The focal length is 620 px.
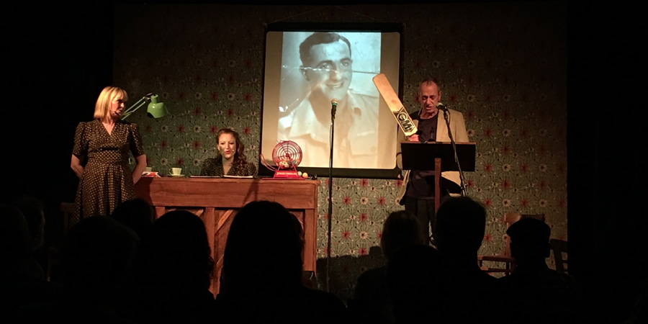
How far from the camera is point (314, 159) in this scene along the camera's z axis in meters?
5.52

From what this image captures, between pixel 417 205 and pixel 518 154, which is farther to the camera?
pixel 518 154

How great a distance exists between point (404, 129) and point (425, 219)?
640 mm

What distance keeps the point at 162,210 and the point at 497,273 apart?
2.92 meters

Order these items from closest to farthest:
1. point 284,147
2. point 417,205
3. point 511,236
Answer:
1. point 511,236
2. point 417,205
3. point 284,147

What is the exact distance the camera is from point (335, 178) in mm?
5500

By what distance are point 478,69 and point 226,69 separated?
2.27 m

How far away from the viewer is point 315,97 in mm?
5566

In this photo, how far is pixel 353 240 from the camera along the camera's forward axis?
5.44 metres

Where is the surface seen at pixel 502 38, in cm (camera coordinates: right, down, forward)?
(156, -108, 541)

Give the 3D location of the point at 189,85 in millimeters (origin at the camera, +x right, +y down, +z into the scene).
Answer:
(-1238, -707, 5684)

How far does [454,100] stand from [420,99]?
1160mm

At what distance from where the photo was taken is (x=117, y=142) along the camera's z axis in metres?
3.97

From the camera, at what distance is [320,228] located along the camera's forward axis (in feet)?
17.9

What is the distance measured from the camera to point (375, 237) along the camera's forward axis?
542cm

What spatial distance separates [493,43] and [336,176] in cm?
181

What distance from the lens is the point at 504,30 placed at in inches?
213

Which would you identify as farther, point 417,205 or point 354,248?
point 354,248

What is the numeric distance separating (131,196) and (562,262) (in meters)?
3.07

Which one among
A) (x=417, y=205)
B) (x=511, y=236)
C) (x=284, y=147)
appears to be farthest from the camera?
(x=284, y=147)

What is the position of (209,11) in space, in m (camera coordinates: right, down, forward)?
(-1.06, -1.38, 5.69)

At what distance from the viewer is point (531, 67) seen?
5.39 m

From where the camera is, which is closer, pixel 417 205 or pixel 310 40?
pixel 417 205
